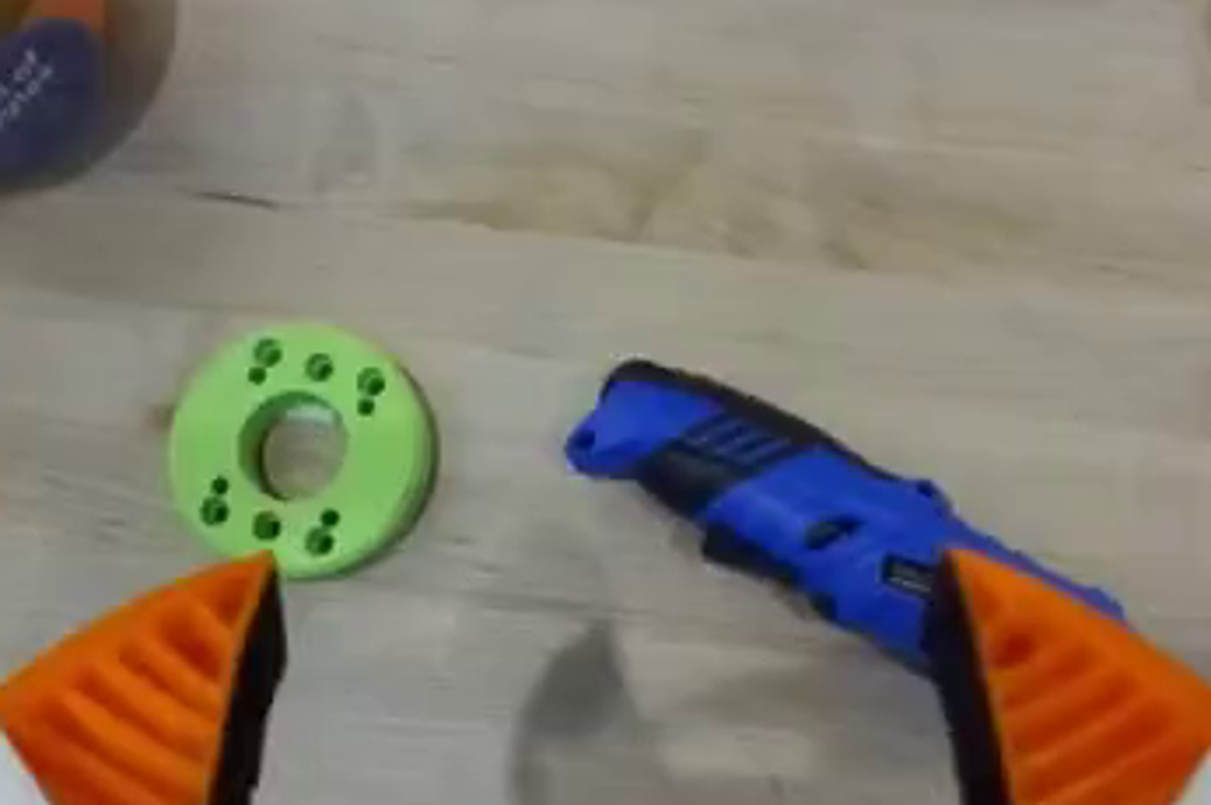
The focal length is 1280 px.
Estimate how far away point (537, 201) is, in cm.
46.6
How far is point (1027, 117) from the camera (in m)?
0.46
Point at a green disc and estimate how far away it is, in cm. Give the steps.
Pixel: (299, 365)
Endpoints: (185, 393), (417, 509)
Size in pixels = √((417 - 185)² + (509 - 393)²) = 259 px
Real size ≈ 9.0 cm
Distance = focal length · real size / size in pixels = 1280 · 9.0 / 259 = 44.5 cm
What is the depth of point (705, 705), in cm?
43.4
